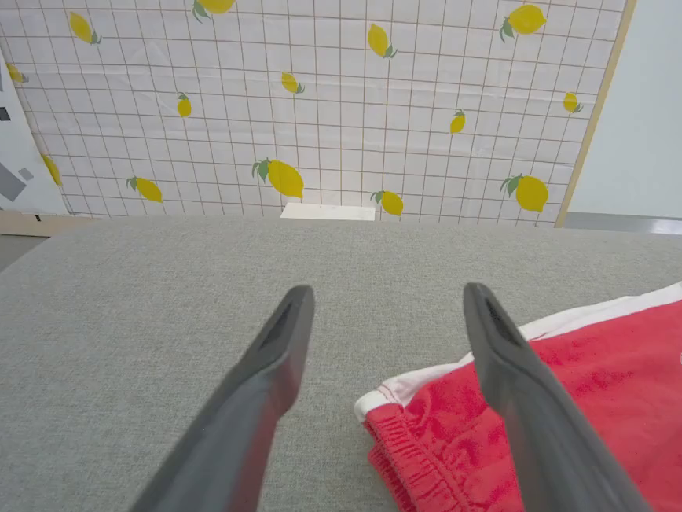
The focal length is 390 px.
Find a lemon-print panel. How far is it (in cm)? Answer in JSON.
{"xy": [313, 102], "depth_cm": 81.1}
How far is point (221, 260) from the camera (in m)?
0.35
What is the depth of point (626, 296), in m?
0.32
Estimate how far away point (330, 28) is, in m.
0.73
